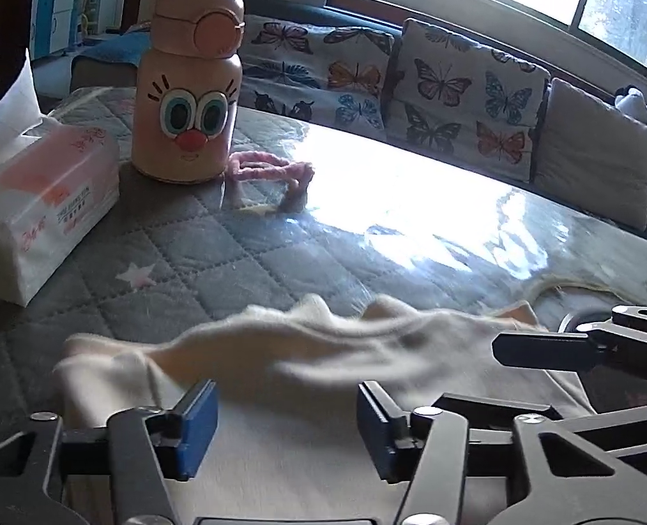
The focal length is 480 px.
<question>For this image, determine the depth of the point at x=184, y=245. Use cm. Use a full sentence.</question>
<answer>Seen from the camera, the point at x=184, y=245 lies at a depth of 30.1cm.</answer>
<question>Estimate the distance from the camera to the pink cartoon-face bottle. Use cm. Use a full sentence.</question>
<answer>From the lens, the pink cartoon-face bottle is about 31.7cm away.</answer>
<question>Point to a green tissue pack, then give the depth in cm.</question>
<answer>No green tissue pack in view, so I can't say.</answer>
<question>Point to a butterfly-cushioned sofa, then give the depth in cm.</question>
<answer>x=464, y=108, 166.7cm</answer>
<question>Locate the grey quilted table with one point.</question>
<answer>x=188, y=267</answer>
